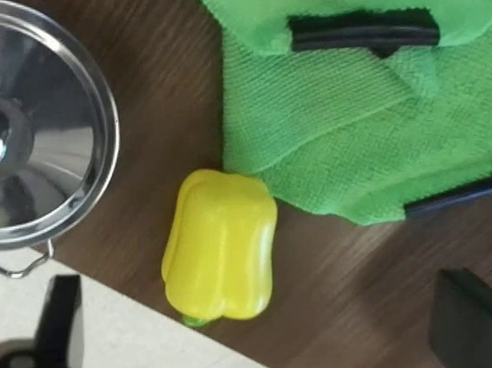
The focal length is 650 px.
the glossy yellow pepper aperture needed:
4.4cm
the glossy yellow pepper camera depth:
25.2cm
